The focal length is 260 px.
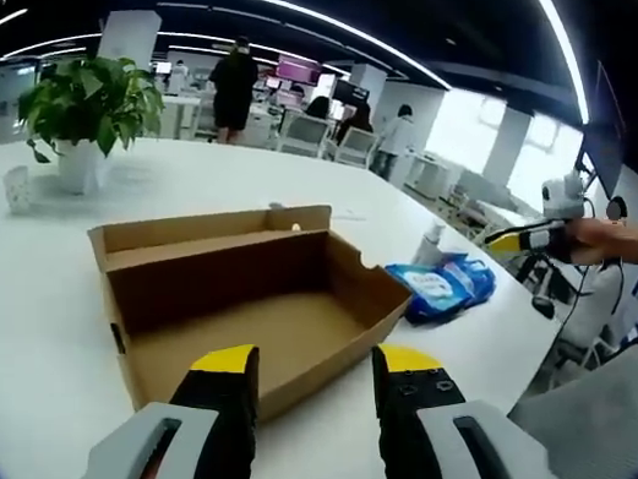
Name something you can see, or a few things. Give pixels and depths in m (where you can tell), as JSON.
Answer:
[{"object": "grey chair", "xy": [603, 420]}, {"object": "potted plant", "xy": [88, 108]}, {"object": "brown cardboard shoe box", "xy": [247, 298], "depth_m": 0.320}, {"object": "blue soft wipes pack", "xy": [443, 286], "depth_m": 0.433}, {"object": "small white cup", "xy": [17, 188]}]

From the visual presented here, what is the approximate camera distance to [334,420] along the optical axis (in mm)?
212

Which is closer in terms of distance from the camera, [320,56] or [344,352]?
[344,352]

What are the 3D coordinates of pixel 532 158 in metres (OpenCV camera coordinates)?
(3.958, -1.467, 3.402)

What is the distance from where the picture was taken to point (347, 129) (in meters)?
3.03

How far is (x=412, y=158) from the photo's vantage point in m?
4.04

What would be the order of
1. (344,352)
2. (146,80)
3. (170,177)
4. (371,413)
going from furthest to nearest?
(170,177) → (146,80) → (371,413) → (344,352)

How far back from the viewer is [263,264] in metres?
0.31

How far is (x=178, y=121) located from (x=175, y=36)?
171.33 inches

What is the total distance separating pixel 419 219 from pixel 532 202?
435.6cm

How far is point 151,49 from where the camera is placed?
352.9 cm

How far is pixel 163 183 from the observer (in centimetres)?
53.9

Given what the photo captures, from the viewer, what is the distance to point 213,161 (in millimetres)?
777

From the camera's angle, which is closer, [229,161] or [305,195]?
[305,195]

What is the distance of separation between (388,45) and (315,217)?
5276mm

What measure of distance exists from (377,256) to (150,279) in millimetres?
434

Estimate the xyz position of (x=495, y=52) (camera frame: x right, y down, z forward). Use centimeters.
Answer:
(281.6, -295.1, 254.7)

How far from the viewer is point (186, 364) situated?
21.4cm
